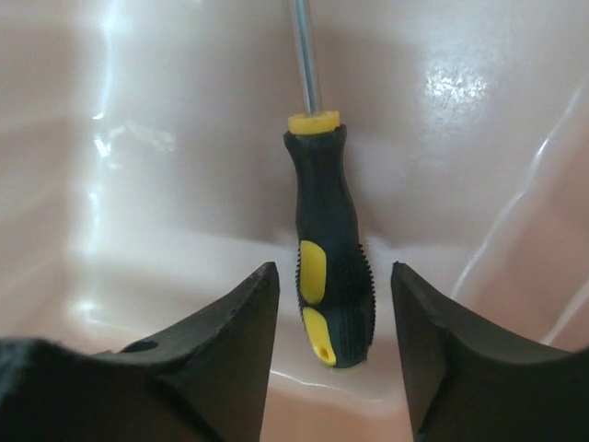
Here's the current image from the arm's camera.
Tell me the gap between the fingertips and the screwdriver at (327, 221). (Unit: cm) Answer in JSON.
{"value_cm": 2.1}
